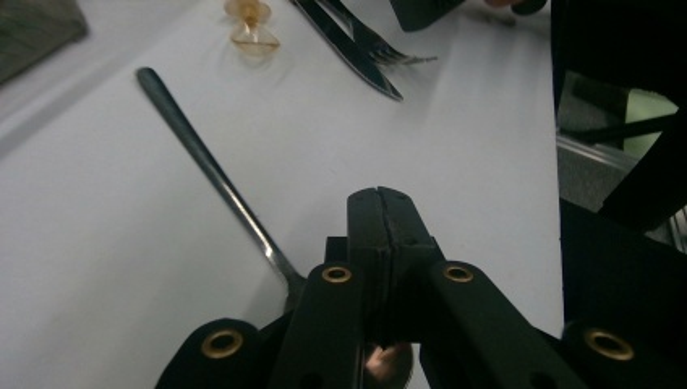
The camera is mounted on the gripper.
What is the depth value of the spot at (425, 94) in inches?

Around 8.1 inches.

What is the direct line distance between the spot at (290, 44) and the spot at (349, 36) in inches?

Around 1.5 inches.

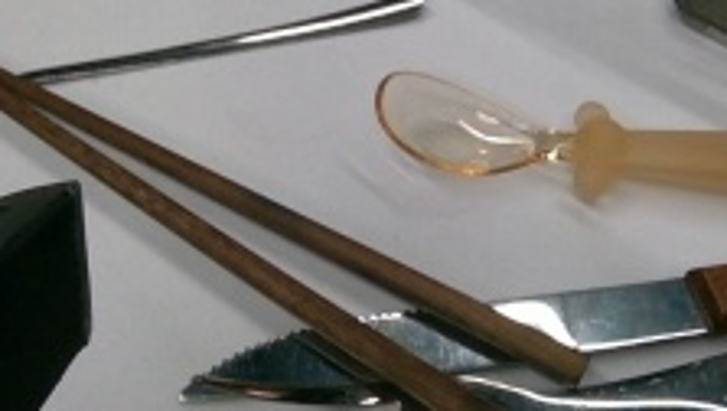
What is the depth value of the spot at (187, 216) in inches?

Around 6.7 inches.

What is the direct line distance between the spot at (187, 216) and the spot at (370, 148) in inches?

Around 1.9 inches.

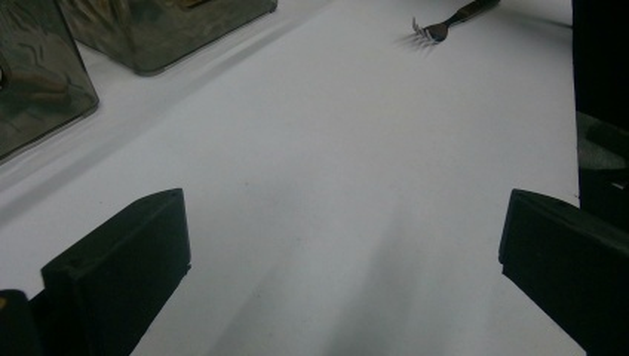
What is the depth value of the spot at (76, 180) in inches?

Around 5.9 inches.

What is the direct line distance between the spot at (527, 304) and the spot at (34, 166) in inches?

Around 9.4 inches.

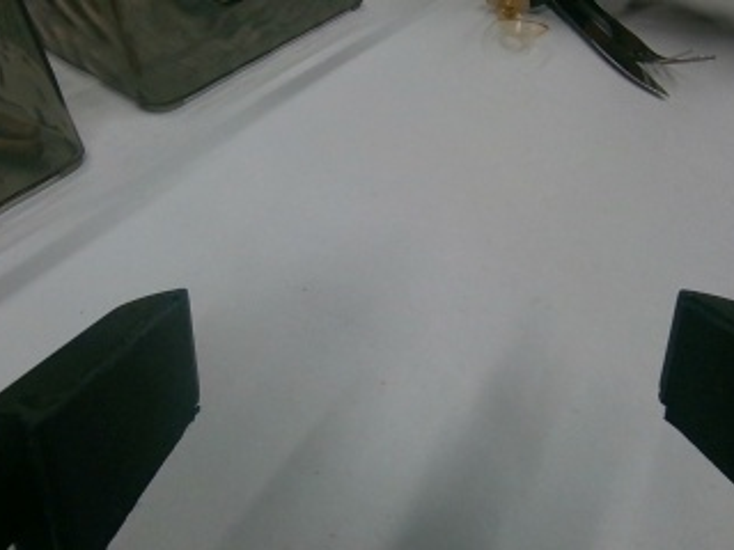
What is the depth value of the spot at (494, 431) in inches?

Around 5.5 inches.

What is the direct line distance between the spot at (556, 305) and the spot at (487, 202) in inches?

Around 2.0 inches.

